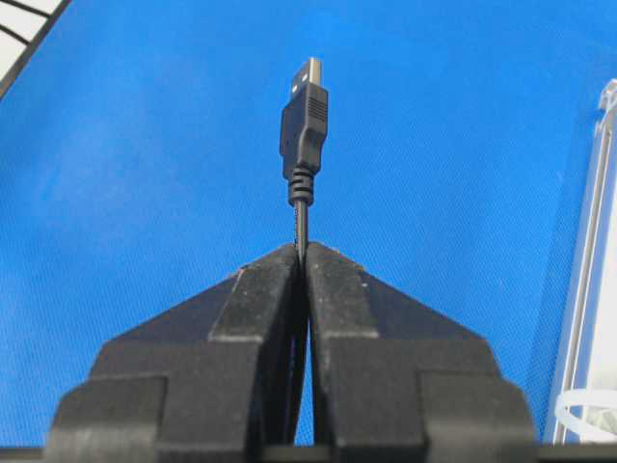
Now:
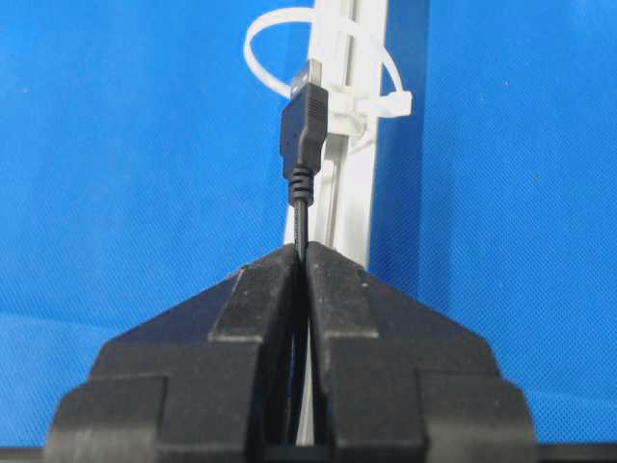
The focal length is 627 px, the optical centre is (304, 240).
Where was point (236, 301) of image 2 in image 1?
on the gripper
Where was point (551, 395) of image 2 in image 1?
out of view
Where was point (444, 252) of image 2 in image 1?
out of view
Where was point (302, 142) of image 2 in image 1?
moved
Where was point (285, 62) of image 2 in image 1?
[540, 329]
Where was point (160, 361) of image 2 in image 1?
on the gripper
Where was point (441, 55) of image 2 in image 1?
out of view
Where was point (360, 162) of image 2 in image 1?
out of view
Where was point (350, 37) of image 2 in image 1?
out of view
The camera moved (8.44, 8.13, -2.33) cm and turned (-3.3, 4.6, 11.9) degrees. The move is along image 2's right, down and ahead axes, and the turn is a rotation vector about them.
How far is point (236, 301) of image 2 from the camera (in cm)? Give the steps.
In image 1: it moves with the camera, so can't triangulate
Depth by eye ≈ 10.4 cm
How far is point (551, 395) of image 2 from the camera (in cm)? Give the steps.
In image 1: out of view, so can't triangulate
Depth by eye ≈ 22.2 cm
